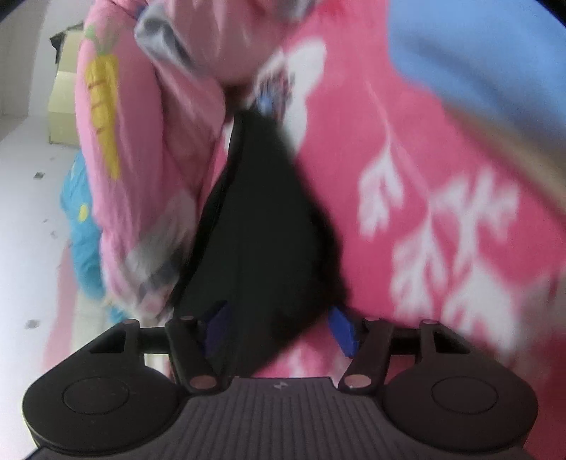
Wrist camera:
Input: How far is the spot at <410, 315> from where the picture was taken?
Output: About 10.7 cm
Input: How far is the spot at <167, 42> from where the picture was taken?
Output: About 26.8 cm
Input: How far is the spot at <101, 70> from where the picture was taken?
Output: About 30.2 cm
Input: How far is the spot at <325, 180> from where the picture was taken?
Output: About 18.5 cm
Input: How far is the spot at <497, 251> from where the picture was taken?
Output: About 7.7 cm
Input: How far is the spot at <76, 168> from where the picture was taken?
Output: About 75.3 cm
